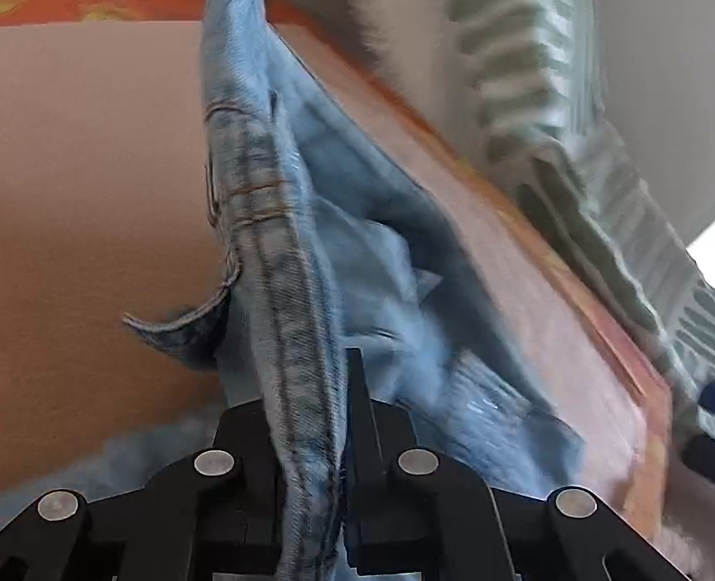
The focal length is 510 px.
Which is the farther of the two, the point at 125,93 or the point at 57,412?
the point at 125,93

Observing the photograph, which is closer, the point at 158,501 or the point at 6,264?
the point at 158,501

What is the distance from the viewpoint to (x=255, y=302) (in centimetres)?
8.9

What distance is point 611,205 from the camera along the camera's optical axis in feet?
2.602

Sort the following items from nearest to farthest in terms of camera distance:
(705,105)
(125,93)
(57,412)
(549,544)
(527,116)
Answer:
(549,544)
(57,412)
(125,93)
(527,116)
(705,105)

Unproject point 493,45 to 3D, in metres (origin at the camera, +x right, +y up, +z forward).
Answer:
(0.145, 0.248, 0.471)

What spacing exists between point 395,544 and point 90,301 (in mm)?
179

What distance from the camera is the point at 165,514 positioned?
6.5 centimetres

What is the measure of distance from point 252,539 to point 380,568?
0.020m

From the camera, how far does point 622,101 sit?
1.004 metres

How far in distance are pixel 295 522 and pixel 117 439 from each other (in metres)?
0.125

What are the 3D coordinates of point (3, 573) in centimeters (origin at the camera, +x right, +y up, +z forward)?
(-4.7, -4.1, 5.0)

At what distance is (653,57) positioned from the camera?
93.1 centimetres

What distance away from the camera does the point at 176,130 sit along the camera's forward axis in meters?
0.287

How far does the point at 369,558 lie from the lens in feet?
0.229

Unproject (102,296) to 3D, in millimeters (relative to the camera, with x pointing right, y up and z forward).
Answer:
(-110, -5, 204)

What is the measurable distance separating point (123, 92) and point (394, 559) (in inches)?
12.04

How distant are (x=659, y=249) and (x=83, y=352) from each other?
3.010 ft

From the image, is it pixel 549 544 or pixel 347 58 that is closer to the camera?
pixel 549 544

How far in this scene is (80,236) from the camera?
213 mm

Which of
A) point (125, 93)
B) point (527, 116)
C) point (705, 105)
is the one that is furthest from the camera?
point (705, 105)

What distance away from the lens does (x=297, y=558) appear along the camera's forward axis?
73mm

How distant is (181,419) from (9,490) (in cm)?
7.5
